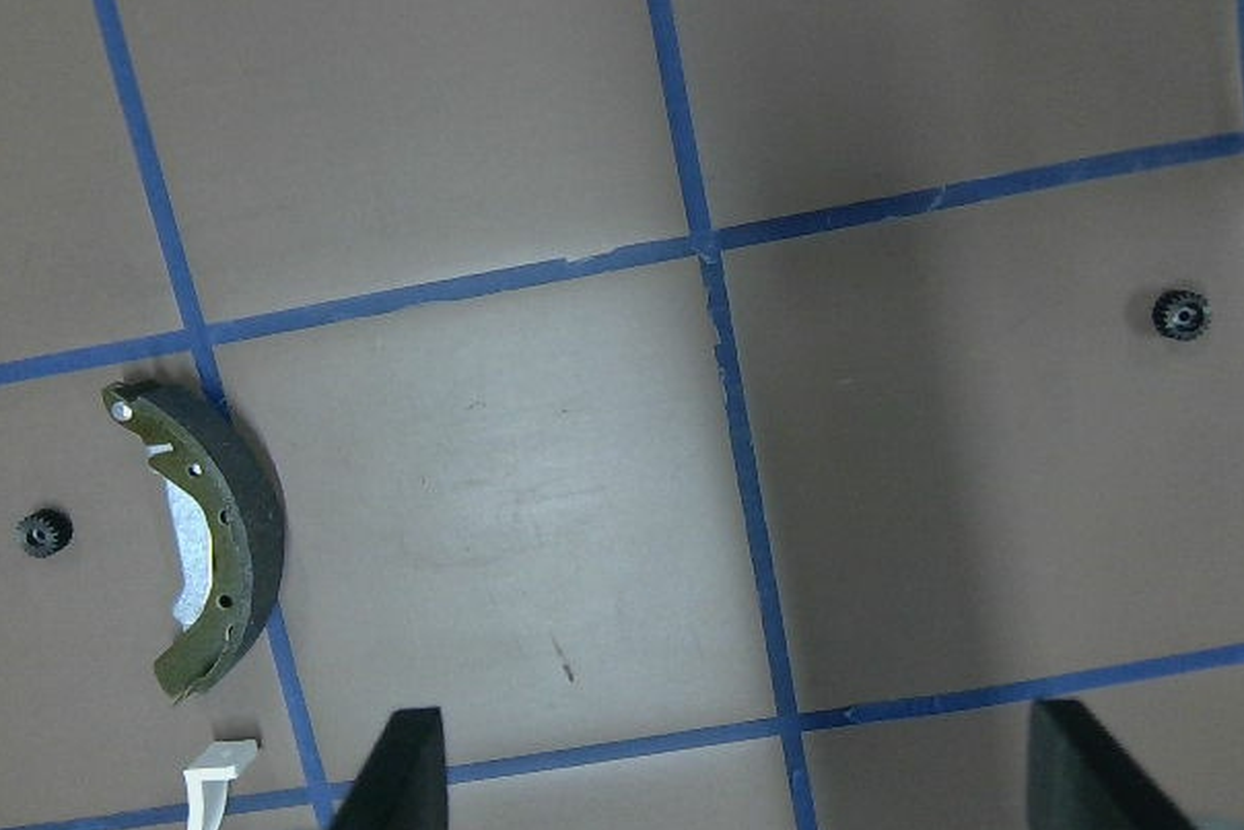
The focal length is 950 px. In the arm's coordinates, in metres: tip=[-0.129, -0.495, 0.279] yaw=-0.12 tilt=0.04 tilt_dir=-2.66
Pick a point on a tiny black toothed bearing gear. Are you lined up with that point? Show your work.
Tiny black toothed bearing gear: pixel (1183, 316)
Where the gripper would land: (710, 419)
Offset right in the image ≈ 0.209 m
Offset up in the image ≈ 0.045 m
Image right, in the arm's axes = (cos(yaw), sin(yaw)) = (cos(-0.12), sin(-0.12)) = (0.993, -0.120)
Image up, in the arm's axes = (-sin(yaw), cos(yaw)) = (0.120, 0.993)
Move = offset right * image right + offset up * image up = 0.209 * (0.993, -0.120) + 0.045 * (0.120, 0.993) = (0.213, 0.020) m
Goal = tip + move = (-0.129, -0.495) + (0.213, 0.020) = (0.084, -0.475) m
Length of the move = sqrt(0.213^2 + 0.020^2) = 0.214 m
Lined up (within 0.02 m)? 0.214 >= 0.02, so no
